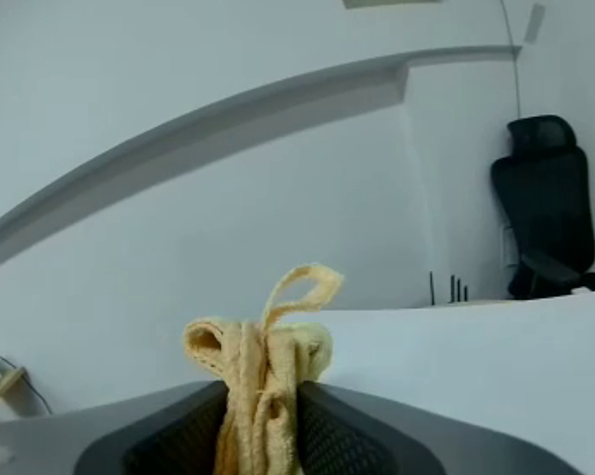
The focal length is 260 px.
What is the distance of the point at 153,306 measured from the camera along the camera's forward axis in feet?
3.412

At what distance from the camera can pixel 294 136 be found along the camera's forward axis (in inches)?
38.88

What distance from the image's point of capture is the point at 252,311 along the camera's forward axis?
3.654 feet

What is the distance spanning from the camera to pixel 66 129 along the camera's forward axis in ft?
2.299

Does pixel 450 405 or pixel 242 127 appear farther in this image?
pixel 242 127

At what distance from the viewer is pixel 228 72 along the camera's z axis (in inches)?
30.11

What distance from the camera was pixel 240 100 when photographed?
85.2 centimetres

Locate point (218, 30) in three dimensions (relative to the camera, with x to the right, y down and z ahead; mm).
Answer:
(-242, -701, 727)

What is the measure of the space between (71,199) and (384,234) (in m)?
1.382

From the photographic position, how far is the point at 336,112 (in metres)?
0.989

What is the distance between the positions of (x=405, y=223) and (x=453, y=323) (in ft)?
3.138

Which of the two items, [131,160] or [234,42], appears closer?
[234,42]

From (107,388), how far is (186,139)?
1.405 m

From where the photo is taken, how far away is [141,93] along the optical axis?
0.730 meters

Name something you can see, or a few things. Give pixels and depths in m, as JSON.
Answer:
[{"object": "cloth", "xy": [266, 343], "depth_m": 0.099}]

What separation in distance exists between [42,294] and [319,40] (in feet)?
5.465

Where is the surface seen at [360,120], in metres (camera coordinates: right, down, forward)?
(0.259, -0.469, 1.009)

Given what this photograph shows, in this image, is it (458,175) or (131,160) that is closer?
(131,160)
